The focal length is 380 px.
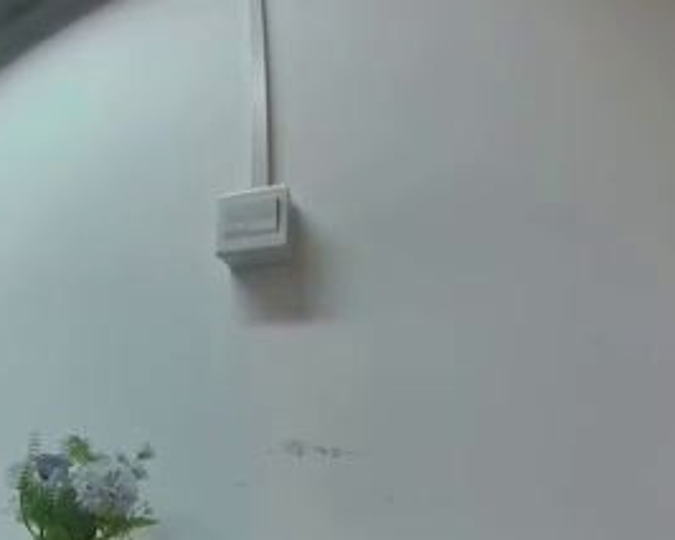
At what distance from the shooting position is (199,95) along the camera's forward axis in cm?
62.2

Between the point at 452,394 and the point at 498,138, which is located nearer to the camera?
the point at 452,394

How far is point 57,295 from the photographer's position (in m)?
0.506

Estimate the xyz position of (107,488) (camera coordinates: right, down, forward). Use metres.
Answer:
(-0.190, 0.179, 0.246)

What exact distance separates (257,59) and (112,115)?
0.278 metres

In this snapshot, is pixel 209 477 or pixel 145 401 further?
pixel 145 401

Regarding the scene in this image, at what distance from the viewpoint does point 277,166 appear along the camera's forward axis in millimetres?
534

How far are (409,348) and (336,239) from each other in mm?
154

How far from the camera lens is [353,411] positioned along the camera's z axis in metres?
0.391

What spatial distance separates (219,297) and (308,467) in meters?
0.232

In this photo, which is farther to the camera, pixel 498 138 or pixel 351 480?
pixel 498 138

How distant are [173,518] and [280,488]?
0.141m

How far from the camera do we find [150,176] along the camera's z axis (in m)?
0.566

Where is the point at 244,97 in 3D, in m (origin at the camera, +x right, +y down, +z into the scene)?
(-0.127, -0.271, 0.601)

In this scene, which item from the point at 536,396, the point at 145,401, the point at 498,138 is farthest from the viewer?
the point at 498,138

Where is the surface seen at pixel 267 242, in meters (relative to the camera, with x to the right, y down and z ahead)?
(-0.076, -0.033, 0.441)

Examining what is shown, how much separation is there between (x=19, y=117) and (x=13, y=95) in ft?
0.458

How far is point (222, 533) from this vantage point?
13.38 inches

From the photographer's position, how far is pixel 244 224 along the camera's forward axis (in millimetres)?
453

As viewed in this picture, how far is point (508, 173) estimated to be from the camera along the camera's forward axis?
0.492 meters

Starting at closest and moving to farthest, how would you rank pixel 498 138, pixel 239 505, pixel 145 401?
pixel 239 505, pixel 145 401, pixel 498 138

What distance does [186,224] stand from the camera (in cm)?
51.8

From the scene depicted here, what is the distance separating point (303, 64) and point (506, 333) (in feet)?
1.567
